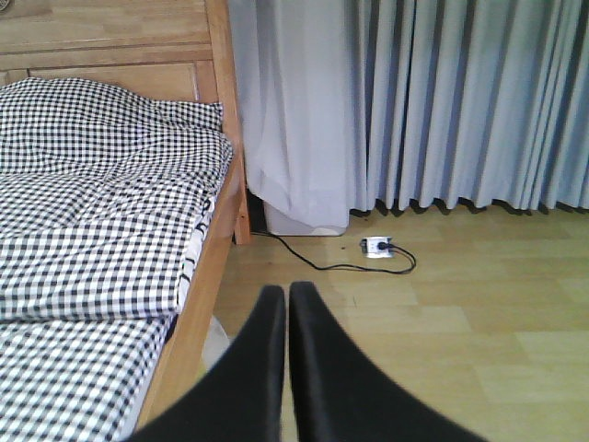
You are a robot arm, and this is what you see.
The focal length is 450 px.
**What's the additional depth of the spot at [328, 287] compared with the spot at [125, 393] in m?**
0.92 m.

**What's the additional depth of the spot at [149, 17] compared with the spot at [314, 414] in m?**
1.42 m.

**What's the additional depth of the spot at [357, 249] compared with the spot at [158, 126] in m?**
0.33 m.

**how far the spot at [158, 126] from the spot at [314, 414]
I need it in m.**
1.49 m.

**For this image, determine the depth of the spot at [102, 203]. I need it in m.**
0.99 m.

